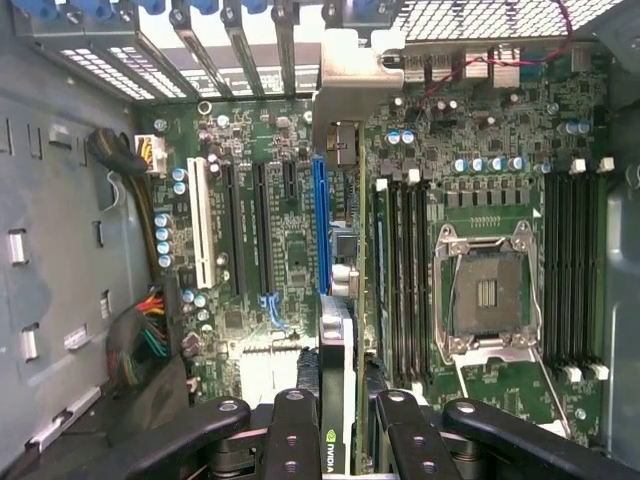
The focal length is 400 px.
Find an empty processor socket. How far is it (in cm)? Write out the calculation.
Location: (487, 290)
Opposite edges: (489, 254), (489, 334)
Span in pixels = 334 - 254 = 80 px
Physical span: about 5.9 cm
Depth = focal length * physical span / span in pixels = 400 * 5.9 / 80 = 29.5 cm
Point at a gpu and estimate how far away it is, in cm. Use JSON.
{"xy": [337, 344], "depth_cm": 13.1}
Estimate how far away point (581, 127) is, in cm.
26.8
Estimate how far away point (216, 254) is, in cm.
27.2
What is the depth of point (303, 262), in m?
0.277
